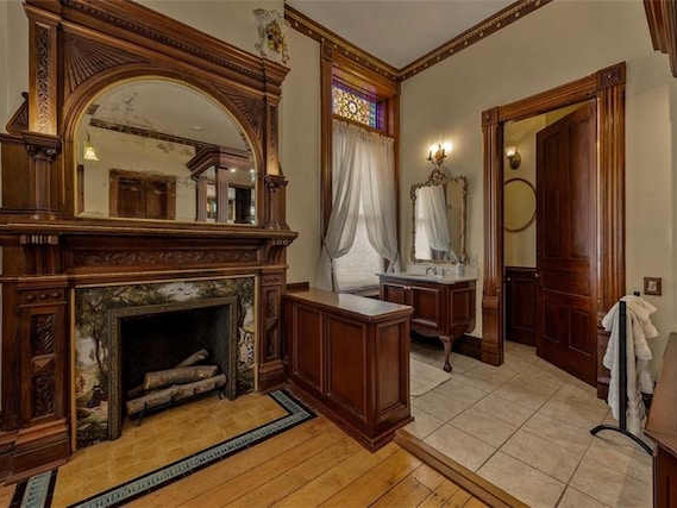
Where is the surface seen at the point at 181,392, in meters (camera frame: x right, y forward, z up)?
(-1.22, 2.36, -1.07)

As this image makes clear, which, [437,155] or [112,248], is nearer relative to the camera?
[112,248]

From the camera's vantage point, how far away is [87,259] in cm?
192

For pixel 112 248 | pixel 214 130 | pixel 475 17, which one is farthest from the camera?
pixel 475 17

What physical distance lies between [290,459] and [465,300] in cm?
232

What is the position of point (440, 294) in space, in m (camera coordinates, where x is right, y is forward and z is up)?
(1.02, 3.12, -0.41)

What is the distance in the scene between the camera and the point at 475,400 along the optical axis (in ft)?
8.20

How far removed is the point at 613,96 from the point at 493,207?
1.21 m

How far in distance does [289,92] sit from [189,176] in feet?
4.57

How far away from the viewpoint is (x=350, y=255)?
378 cm

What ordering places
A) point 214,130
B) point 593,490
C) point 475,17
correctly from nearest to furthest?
point 593,490 → point 214,130 → point 475,17

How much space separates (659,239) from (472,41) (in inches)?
104

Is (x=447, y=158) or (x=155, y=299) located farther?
(x=447, y=158)

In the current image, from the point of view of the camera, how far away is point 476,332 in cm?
342

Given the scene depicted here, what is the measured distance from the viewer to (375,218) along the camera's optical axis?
3.92 meters

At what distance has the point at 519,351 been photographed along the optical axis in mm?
3648

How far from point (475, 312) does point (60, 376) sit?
355cm

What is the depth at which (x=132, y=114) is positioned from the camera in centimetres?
215

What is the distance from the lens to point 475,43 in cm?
341

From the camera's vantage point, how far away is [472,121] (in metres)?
3.44

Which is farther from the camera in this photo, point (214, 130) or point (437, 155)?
point (437, 155)

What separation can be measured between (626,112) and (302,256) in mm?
2946

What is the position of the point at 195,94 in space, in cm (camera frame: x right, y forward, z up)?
(-113, 240, 126)
